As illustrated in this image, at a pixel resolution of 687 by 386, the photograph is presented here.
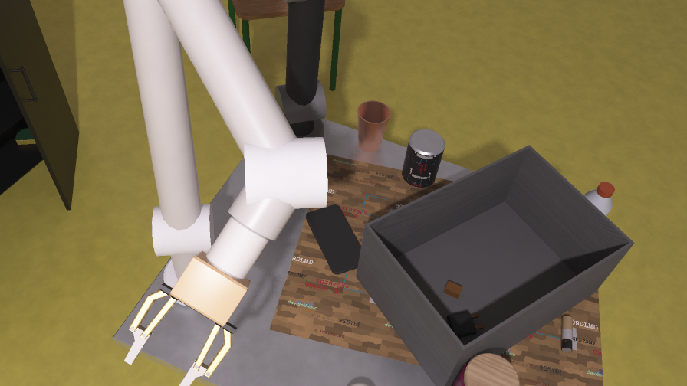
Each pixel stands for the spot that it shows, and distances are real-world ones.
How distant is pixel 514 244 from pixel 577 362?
0.836ft

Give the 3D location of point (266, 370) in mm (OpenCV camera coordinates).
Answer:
(-129, 298, 1024)

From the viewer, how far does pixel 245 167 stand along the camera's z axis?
0.647 metres

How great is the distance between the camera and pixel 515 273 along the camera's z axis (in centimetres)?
117.8

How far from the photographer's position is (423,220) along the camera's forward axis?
1127mm

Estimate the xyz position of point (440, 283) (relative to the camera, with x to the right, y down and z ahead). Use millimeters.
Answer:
(183, 172, 1152)

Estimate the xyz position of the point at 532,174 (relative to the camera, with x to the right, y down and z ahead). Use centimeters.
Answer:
(36.7, -3.6, 118.3)

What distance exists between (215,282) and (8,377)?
156.4 centimetres

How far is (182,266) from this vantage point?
40.29 inches

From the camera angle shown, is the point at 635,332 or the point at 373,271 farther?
the point at 635,332

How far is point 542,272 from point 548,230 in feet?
0.277

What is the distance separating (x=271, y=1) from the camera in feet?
7.874

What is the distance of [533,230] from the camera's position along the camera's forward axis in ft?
4.091

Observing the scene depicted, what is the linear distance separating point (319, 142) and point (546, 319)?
0.631 metres

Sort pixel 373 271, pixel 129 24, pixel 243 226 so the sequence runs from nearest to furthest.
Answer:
pixel 243 226 < pixel 129 24 < pixel 373 271

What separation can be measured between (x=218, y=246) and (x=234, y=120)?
13.9 centimetres

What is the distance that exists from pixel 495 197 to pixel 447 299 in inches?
9.86

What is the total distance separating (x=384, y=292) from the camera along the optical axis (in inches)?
41.75

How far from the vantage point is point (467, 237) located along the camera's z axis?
1.224 meters

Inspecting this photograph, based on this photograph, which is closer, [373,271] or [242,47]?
[242,47]

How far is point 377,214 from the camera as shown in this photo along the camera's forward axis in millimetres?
1247

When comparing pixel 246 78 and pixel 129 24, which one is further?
pixel 129 24

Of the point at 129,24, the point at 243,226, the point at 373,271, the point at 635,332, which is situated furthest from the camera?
the point at 635,332
